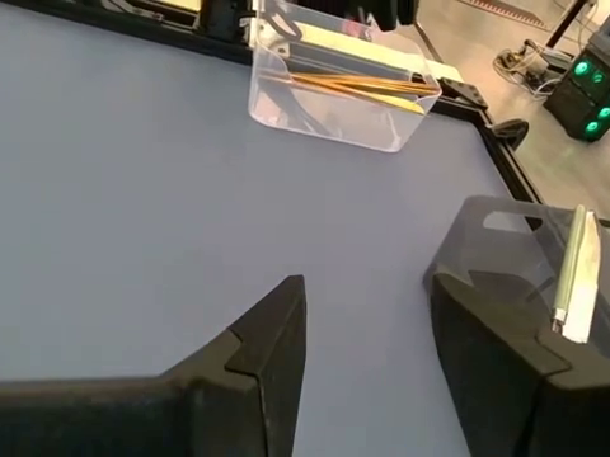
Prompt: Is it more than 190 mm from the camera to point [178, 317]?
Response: yes

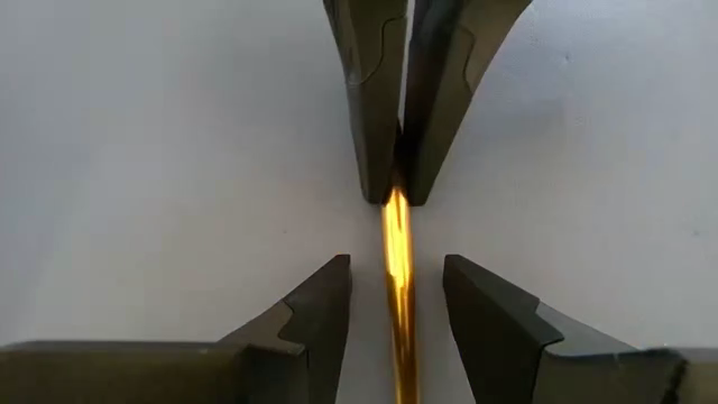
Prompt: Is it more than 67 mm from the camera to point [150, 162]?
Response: yes

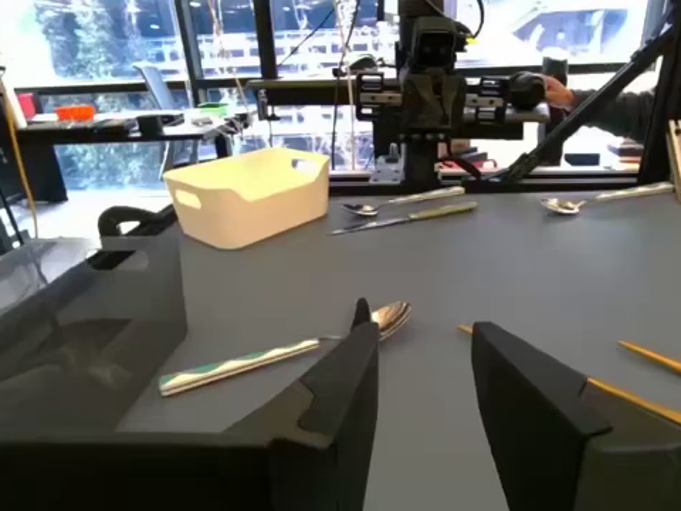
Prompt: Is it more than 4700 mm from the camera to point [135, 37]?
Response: no

